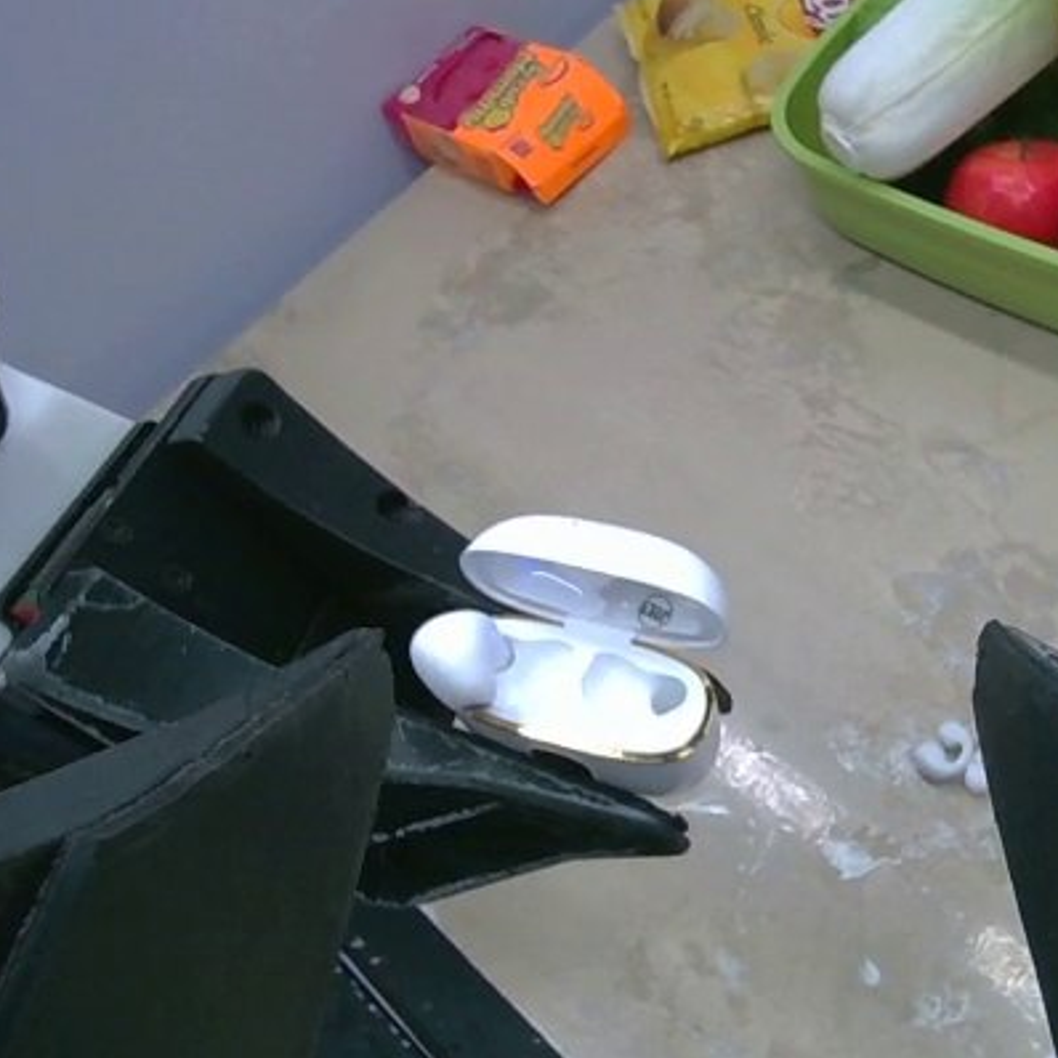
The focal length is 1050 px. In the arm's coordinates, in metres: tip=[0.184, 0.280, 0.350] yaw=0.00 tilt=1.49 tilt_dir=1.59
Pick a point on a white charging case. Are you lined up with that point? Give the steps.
White charging case: at (599, 692)
Spot straight below the gripper: (862, 1037)
Gap right in the picture ≈ -0.024 m
Gap up in the picture ≈ 0.015 m
Picture right, in the arm's axes = (cos(yaw), sin(yaw)) = (cos(0.00), sin(0.00)) = (1.000, 0.000)
Picture up, in the arm's axes = (-sin(yaw), cos(yaw)) = (0.000, 1.000)
Move = gap right × picture right + gap up × picture up = -0.024 × (1.000, 0.000) + 0.015 × (0.000, 1.000) = (-0.024, 0.015) m
Goal = tip + move = (0.184, 0.280) + (-0.024, 0.015) = (0.160, 0.295) m
Length of the move = √((-0.024)² + 0.015²) = 0.028 m
Lined up (within 0.02 m)? 0.028 ≥ 0.02, so no
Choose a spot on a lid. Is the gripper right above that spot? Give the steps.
Lid: at (551, 567)
Spot straight below the gripper: (862, 1037)
Gap right in the picture ≈ -0.030 m
Gap up in the picture ≈ 0.034 m
Picture right, in the arm's axes = (cos(yaw), sin(yaw)) = (cos(0.00), sin(0.00)) = (1.000, 0.000)
Picture up, in the arm's axes = (-sin(yaw), cos(yaw)) = (0.000, 1.000)
Move = gap right × picture right + gap up × picture up = -0.030 × (1.000, 0.000) + 0.034 × (0.000, 1.000) = (-0.030, 0.034) m
Goal = tip + move = (0.184, 0.280) + (-0.030, 0.034) = (0.154, 0.314) m
Length of the move = √((-0.030)² + 0.034²) = 0.045 m
Lined up (within 0.02 m)? 0.045 ≥ 0.02, so no
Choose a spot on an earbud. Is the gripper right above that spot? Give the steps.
Earbud: at (458, 652)
Spot straight below the gripper: (862, 1037)
Gap right in the picture ≈ -0.048 m
Gap up in the picture ≈ 0.020 m
Picture right, in the arm's axes = (cos(yaw), sin(yaw)) = (cos(0.00), sin(0.00)) = (1.000, 0.000)
Picture up, in the arm's axes = (-sin(yaw), cos(yaw)) = (0.000, 1.000)
Move = gap right × picture right + gap up × picture up = -0.048 × (1.000, 0.000) + 0.020 × (0.000, 1.000) = (-0.048, 0.020) m
Goal = tip + move = (0.184, 0.280) + (-0.048, 0.020) = (0.136, 0.300) m
Length of the move = √((-0.048)² + 0.020²) = 0.052 m
Lined up (within 0.02 m)? 0.052 ≥ 0.02, so no
